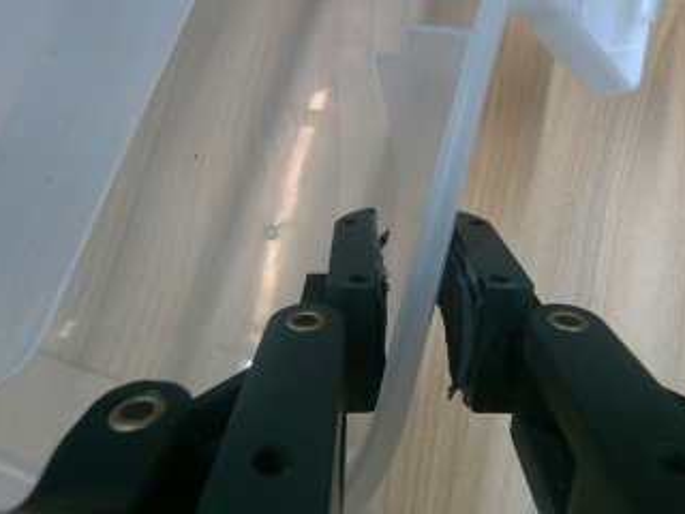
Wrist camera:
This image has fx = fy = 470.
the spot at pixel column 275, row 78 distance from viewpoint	21.0 centimetres
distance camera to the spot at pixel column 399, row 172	18.6 centimetres
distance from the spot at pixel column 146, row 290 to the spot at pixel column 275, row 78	10.7 centimetres
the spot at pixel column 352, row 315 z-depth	8.3 centimetres
